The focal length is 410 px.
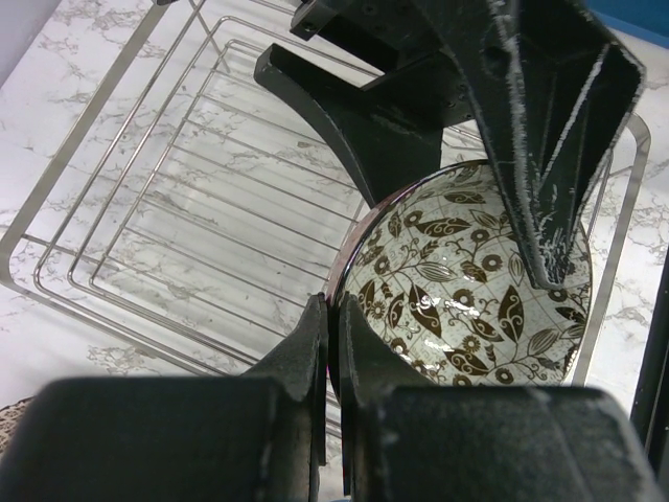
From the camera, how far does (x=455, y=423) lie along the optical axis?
3.2 centimetres

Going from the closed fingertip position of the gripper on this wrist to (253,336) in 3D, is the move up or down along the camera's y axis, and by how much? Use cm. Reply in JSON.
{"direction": "down", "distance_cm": 5.9}

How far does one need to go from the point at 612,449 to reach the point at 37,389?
0.454m

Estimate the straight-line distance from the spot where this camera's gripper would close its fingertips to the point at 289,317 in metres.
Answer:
0.242

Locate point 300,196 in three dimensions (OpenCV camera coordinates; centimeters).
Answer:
(-4.0, -5.6, 41.0)

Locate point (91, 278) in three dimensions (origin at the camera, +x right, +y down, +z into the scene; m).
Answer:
(-0.234, 0.025, 0.382)

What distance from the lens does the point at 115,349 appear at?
37.2cm

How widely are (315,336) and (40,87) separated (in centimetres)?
49.0

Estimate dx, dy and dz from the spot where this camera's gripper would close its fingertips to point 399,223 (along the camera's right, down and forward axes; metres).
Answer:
(0.027, -0.031, 0.026)

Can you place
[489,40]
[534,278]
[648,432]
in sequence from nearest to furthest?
1. [489,40]
2. [534,278]
3. [648,432]

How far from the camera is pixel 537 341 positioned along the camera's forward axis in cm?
18.5

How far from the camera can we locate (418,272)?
0.637 feet

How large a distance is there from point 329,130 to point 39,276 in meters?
0.352

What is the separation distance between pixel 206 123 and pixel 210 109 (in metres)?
0.017

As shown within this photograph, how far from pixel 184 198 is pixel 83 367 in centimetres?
18.0

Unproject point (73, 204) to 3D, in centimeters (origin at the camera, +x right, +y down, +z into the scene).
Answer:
(-26.3, -4.7, 40.0)

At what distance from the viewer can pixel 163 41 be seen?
0.445 metres

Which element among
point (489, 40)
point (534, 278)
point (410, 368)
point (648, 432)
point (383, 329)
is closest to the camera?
point (410, 368)

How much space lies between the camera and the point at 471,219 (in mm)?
183

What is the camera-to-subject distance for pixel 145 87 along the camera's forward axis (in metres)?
0.431

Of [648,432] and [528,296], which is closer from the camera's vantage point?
[528,296]

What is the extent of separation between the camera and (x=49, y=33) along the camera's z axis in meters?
0.442

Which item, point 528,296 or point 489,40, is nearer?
point 489,40

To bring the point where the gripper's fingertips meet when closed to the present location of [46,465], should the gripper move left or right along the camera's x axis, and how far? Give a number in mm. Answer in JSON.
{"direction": "left", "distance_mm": 20}

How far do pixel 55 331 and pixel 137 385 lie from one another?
16.64 inches

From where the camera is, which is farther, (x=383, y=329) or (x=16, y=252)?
(x=16, y=252)

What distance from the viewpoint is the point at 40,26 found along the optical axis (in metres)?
0.445
